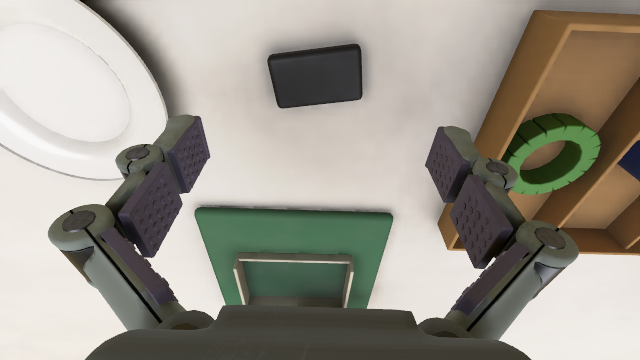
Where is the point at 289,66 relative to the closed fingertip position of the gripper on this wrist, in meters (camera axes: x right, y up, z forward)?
(-0.016, 0.041, 0.015)

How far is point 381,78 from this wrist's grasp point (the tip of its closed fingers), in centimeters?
6.0

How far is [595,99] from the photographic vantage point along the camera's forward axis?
0.564ft

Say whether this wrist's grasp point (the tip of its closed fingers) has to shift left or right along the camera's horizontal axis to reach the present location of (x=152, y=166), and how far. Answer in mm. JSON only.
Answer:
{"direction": "left", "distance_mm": 59}

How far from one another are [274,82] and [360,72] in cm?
4.7

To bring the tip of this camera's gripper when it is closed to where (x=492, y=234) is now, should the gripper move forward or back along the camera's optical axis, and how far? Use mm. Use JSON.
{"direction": "back", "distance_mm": 47}

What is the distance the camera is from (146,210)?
92 mm

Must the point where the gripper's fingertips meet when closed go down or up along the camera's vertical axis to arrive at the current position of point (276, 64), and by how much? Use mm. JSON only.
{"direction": "up", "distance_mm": 42}

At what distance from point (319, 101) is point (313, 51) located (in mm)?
27

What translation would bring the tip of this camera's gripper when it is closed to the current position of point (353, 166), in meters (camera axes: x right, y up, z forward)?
(0.024, -0.009, 0.070)

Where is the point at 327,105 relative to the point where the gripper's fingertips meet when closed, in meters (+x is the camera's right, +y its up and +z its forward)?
(0.005, 0.027, 0.039)

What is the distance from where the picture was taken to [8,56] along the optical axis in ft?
0.508

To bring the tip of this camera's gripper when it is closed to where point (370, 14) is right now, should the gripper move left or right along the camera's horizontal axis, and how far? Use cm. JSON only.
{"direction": "right", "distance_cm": 2.6}

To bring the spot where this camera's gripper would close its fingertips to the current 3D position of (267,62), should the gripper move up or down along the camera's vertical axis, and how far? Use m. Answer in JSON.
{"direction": "up", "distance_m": 0.044}

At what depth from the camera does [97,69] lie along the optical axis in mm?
159

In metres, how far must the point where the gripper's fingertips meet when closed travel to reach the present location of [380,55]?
0.063

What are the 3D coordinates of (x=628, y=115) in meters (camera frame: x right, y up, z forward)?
(0.178, 0.037, 0.168)

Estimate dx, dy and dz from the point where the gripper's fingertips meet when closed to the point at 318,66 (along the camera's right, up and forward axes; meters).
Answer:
(0.000, 0.041, 0.015)

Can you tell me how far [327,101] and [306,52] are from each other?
0.094 feet

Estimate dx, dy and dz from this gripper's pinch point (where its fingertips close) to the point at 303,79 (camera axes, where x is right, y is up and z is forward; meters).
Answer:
(-0.009, 0.036, 0.020)
